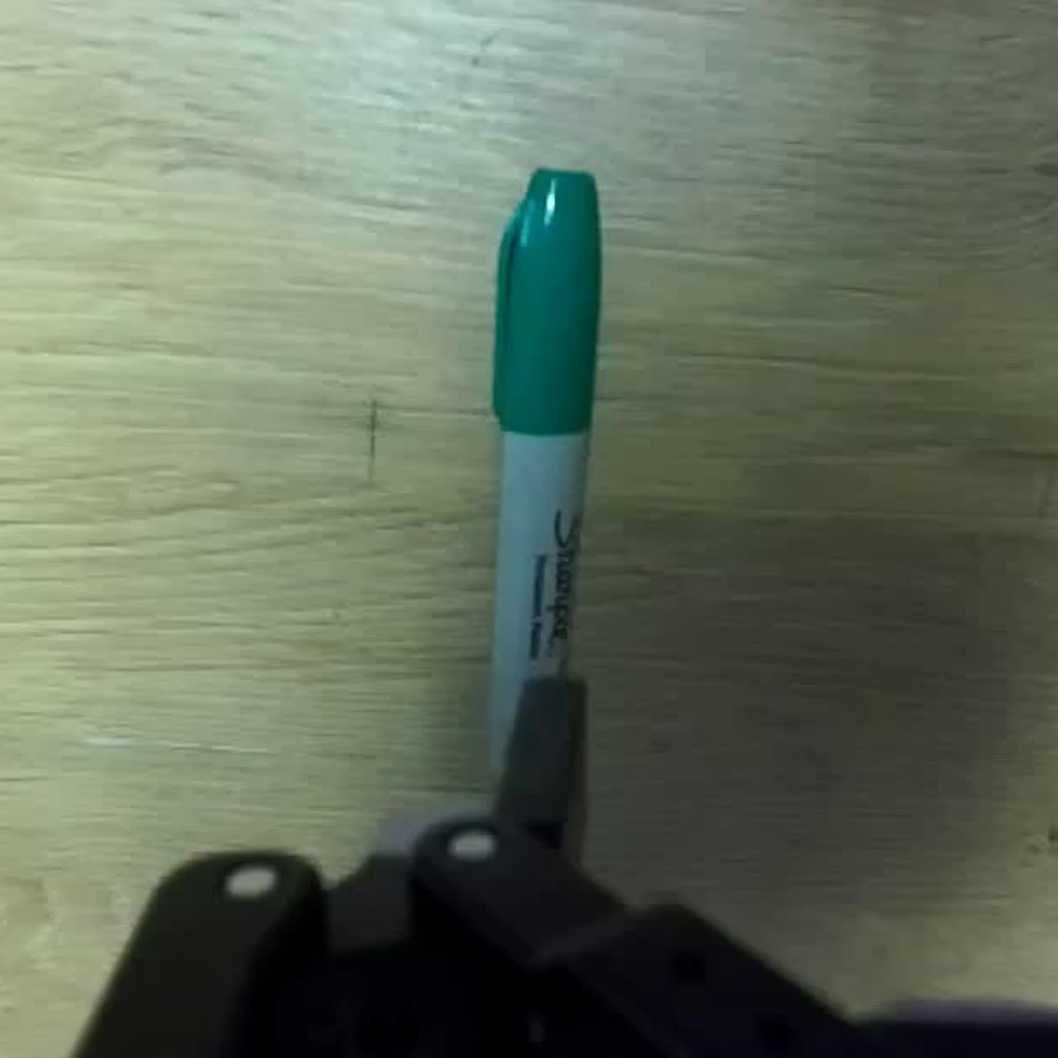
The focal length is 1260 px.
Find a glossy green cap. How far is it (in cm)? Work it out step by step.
Location: (548, 245)
Edge pixels: (543, 434), (553, 169)
Span in pixels = sqrt((553 - 543)^2 + (434 - 169)^2) = 265 px
Physical span ≈ 5.2 cm
Depth = focal length * physical span / span in pixels = 1260 * 5.2 / 265 = 24.7 cm
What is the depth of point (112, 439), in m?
0.268
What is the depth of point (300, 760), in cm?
29.9
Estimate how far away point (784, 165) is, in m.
0.262
